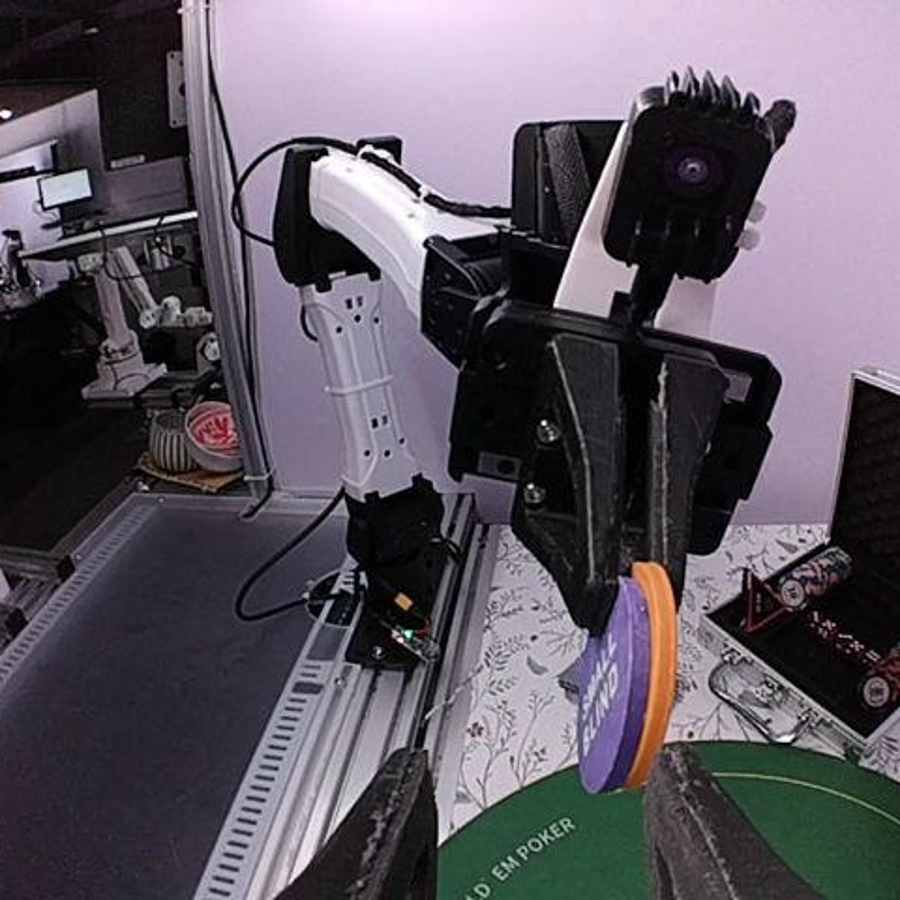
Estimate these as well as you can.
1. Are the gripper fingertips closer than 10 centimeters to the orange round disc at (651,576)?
Yes
